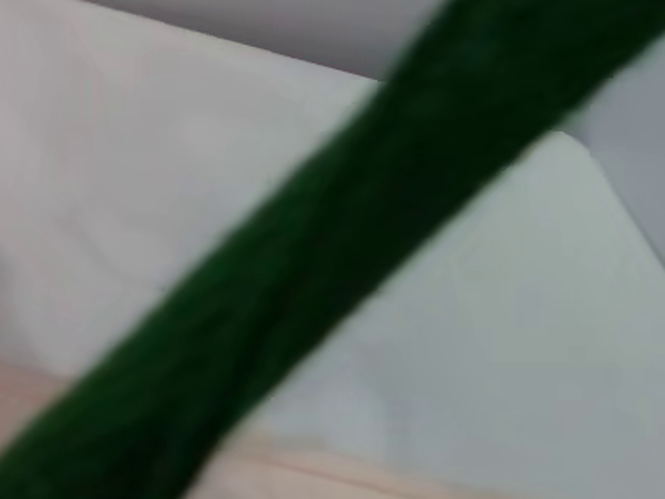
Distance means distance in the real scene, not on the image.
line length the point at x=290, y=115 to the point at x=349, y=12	14.1 cm
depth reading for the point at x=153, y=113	52.5 cm
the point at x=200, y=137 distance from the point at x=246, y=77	8.1 cm
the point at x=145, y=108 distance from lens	52.7 cm
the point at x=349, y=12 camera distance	67.7 cm
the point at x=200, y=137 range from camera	52.2 cm
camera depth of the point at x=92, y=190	46.0 cm
